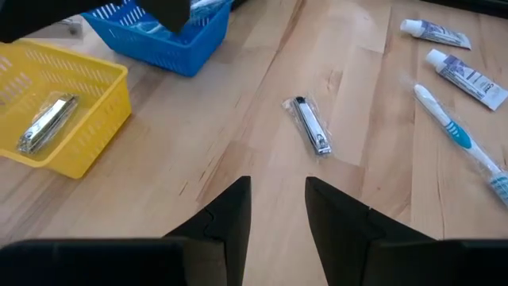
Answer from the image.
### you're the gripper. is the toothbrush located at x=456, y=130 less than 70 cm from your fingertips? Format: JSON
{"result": true}

